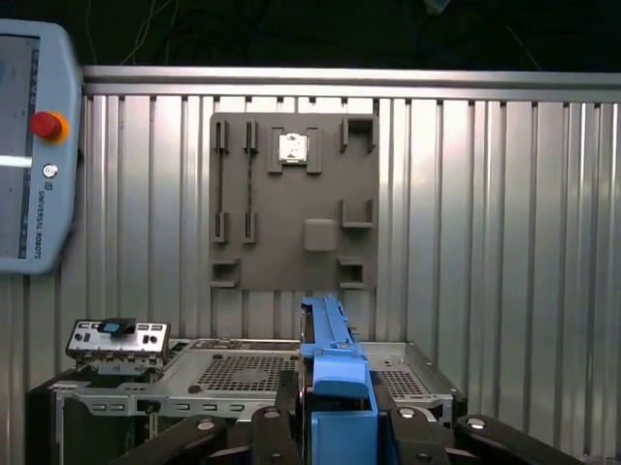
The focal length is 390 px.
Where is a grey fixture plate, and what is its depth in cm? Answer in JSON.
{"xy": [291, 195], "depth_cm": 46.7}
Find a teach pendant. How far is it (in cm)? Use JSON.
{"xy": [30, 145], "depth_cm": 44.2}
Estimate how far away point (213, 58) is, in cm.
129.7
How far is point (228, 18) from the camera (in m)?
1.291
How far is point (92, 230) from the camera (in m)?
0.477
